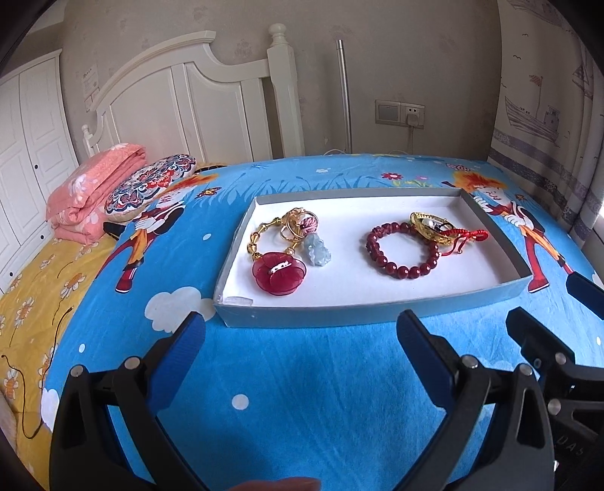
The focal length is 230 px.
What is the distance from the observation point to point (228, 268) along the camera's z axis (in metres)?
0.197

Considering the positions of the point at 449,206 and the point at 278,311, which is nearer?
the point at 278,311

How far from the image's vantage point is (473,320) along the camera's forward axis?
0.504 feet

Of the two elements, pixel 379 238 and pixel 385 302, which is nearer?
pixel 385 302

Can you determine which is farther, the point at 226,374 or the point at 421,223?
the point at 421,223

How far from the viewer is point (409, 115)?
2.067 feet

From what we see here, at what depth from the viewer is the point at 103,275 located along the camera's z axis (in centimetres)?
25.1

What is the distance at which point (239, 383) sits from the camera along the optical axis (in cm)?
14.4

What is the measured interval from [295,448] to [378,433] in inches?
2.08

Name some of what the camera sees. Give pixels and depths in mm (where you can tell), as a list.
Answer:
- pink knot (309, 224): 234 mm
- gold chain (255, 238)
- folded pink quilt (90, 188)
- blue cartoon bedsheet (302, 396): 134 mm
- patterned cushion (150, 185): 562 mm
- red cord bracelet (466, 237)

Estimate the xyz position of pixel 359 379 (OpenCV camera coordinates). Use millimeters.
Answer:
(40, 90, 138)

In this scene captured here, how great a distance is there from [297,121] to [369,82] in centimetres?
28.3

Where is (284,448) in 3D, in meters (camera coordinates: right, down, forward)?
(-0.011, 0.125, 0.106)

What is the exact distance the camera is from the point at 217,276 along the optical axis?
0.231 metres

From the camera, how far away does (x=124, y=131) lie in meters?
0.866

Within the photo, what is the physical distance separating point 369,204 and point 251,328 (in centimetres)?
20.1

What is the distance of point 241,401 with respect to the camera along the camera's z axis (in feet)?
0.436

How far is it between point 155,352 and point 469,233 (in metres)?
0.260
